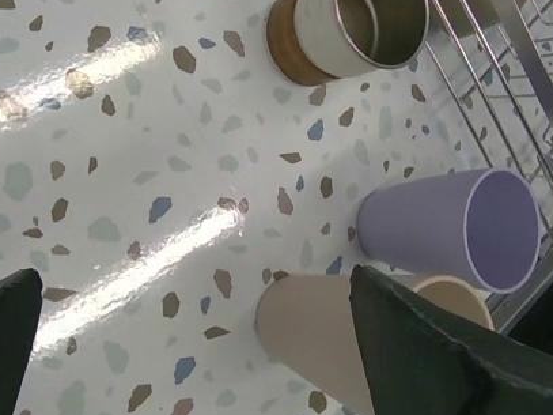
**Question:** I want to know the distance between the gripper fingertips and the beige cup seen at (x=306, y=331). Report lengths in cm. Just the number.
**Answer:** 17.2

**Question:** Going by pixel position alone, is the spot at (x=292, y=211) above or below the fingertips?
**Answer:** Above.

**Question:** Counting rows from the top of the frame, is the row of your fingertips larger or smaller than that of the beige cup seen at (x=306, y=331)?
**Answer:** Smaller.

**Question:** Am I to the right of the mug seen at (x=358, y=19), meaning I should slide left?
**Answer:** No.

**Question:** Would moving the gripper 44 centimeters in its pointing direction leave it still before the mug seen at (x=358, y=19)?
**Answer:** No.

